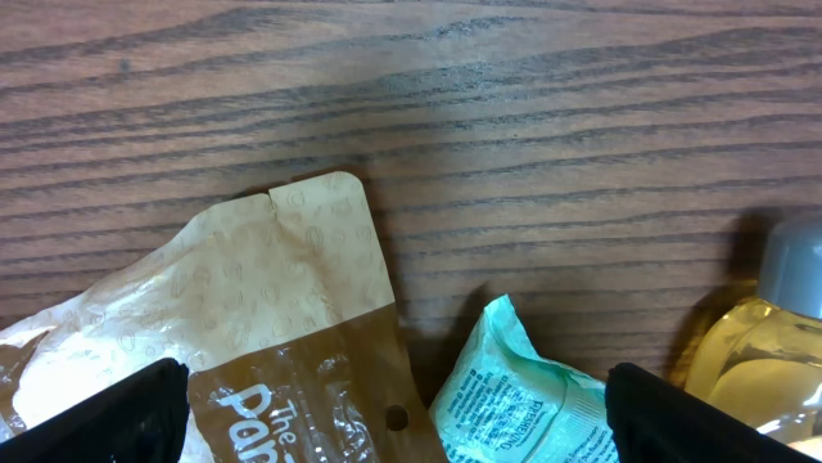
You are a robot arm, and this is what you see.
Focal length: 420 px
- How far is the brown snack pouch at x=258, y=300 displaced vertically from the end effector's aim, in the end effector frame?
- 5mm up
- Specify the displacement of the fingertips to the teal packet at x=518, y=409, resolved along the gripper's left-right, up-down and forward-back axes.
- 33mm to the right, 27mm down, 17mm forward
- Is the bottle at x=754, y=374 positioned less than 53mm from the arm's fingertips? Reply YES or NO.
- NO
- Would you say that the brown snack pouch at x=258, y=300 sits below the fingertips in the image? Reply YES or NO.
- NO
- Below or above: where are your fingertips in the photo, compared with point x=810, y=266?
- below
